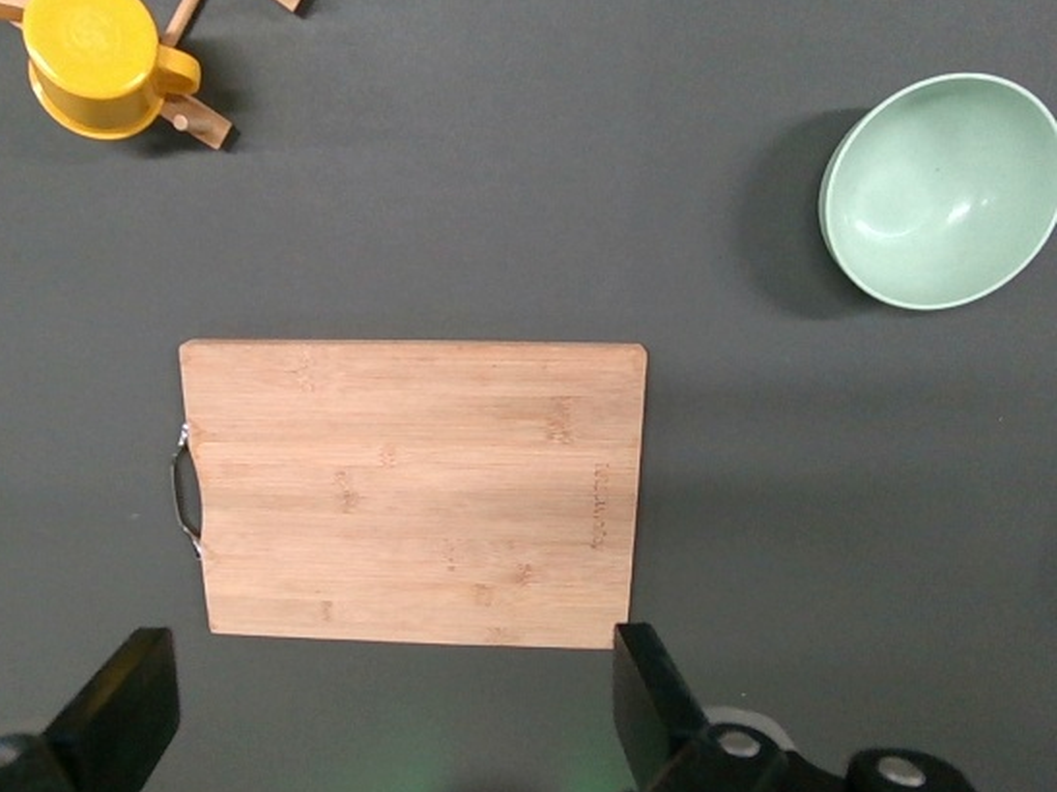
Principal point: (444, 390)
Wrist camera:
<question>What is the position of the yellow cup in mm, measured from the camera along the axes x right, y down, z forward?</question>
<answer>(-184, -171, 399)</answer>
